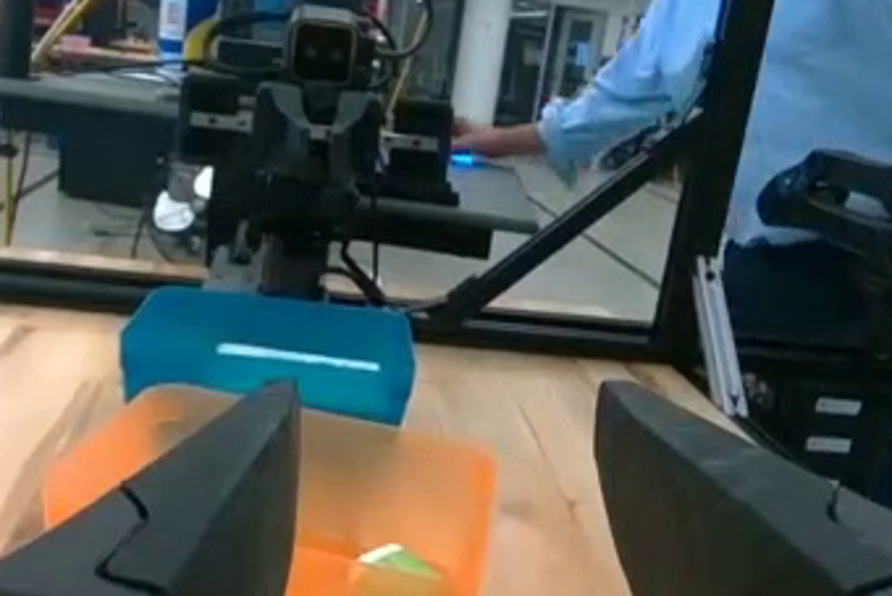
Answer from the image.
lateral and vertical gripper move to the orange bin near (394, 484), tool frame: left: 1 mm and down: 188 mm
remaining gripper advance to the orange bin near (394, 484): 261 mm
